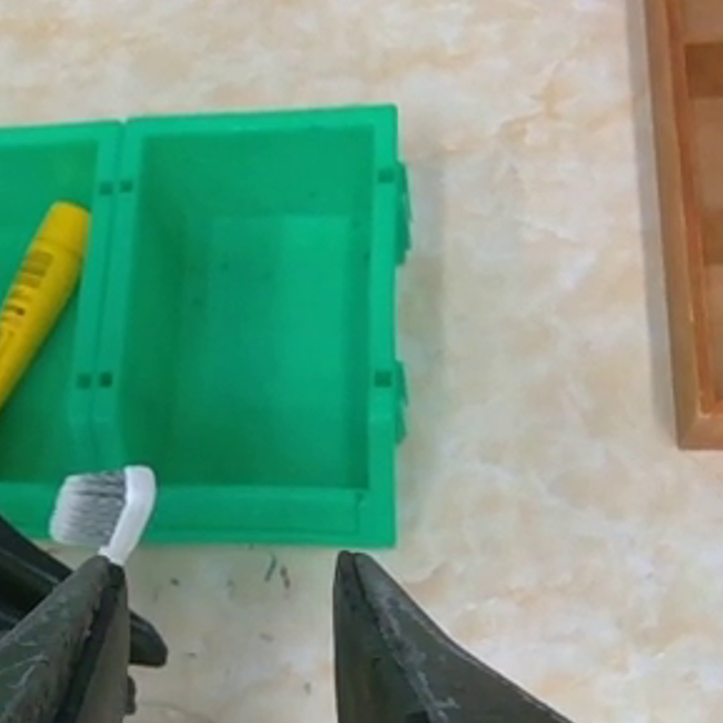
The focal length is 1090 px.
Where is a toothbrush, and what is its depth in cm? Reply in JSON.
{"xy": [106, 499], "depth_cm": 21.1}
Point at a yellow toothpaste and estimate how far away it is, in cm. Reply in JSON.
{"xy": [48, 278], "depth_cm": 51.6}
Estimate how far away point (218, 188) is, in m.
0.510
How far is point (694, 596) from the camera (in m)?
0.446
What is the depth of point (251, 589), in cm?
48.4
